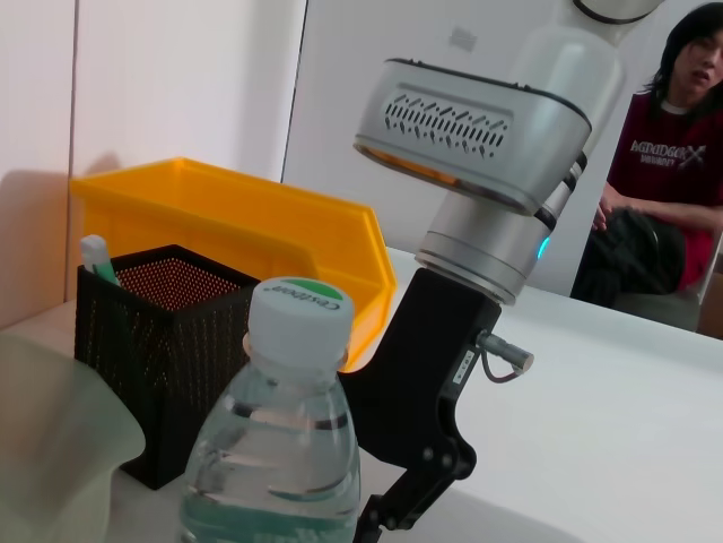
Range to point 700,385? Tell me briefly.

25.6 inches or so.

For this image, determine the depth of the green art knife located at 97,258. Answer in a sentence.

It's about 14.1 inches away.

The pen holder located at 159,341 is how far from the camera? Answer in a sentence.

I'd estimate 13.7 inches.

